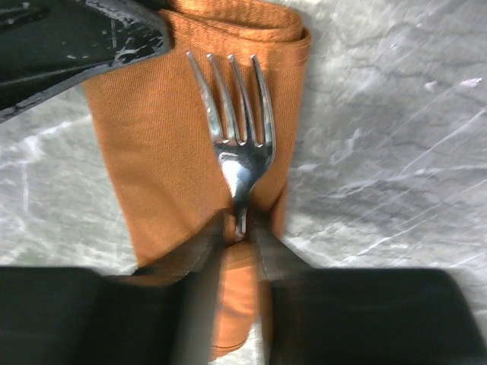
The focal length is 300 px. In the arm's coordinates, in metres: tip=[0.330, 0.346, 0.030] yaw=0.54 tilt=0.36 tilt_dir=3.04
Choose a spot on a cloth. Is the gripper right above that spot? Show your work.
Cloth: at (146, 106)
Going straight down, the gripper lands at: (238, 217)
Gap right in the picture ≈ -0.038 m
Gap up in the picture ≈ 0.055 m
Picture right, in the arm's axes = (cos(yaw), sin(yaw)) = (cos(0.54), sin(0.54)) = (0.858, 0.514)
Picture up, in the arm's axes = (-sin(yaw), cos(yaw)) = (-0.514, 0.858)
Move = gap right × picture right + gap up × picture up = -0.038 × (0.858, 0.514) + 0.055 × (-0.514, 0.858) = (-0.061, 0.028) m
Goal = tip + move = (0.330, 0.346) + (-0.061, 0.028) = (0.269, 0.374) m
Distance to move = √((-0.061)² + 0.028²) = 0.067 m
Lined up (within 0.02 m)? 0.067 ≥ 0.02, so no
